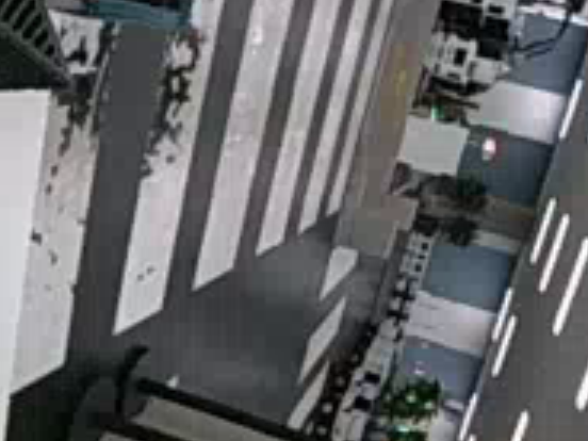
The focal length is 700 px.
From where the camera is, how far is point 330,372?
9551mm

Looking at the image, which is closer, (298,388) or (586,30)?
(298,388)

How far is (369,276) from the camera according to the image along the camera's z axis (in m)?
10.880

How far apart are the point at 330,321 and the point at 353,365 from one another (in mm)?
2692

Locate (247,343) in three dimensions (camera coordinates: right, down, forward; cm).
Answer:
(-30.8, 83.6, 465.8)

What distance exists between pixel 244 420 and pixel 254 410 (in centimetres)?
278.5

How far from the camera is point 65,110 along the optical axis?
195.4cm

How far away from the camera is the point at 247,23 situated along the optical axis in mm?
3067

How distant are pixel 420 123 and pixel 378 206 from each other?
1619 millimetres

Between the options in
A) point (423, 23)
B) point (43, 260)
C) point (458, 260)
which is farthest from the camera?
point (458, 260)

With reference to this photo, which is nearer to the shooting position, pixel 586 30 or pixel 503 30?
pixel 503 30

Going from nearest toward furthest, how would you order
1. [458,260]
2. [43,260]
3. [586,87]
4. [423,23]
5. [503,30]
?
1. [43,260]
2. [423,23]
3. [503,30]
4. [586,87]
5. [458,260]

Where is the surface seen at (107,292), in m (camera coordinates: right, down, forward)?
(-0.665, 0.260, 2.489)

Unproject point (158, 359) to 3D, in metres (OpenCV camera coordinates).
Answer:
(-0.617, 0.638, 3.151)

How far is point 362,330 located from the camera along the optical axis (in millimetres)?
12451

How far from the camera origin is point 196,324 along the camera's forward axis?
11.629 ft

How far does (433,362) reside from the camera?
1548.6cm

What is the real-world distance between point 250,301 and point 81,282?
2231mm

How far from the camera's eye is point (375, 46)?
596.5cm

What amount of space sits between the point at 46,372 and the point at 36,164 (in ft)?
5.871

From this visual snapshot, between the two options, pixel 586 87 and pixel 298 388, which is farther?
pixel 586 87

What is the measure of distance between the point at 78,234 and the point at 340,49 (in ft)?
9.797

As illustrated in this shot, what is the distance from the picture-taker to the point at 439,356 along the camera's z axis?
50.676ft
